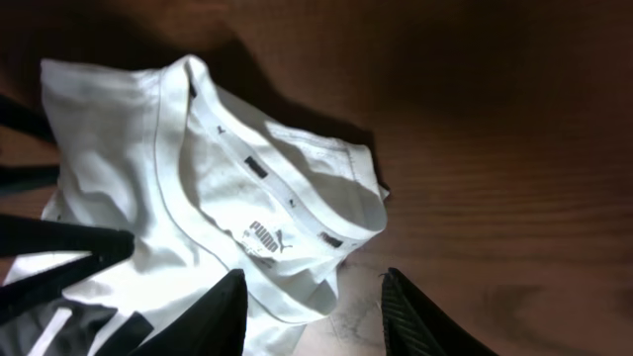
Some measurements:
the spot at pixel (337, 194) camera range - 18.1cm
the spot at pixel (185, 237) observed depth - 17.0cm
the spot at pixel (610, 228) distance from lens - 18.9cm
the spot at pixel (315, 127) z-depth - 20.1cm
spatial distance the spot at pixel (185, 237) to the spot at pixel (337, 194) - 8.6cm
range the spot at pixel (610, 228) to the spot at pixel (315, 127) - 18.7cm
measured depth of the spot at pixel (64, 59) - 21.3cm
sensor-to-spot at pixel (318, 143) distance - 18.6cm
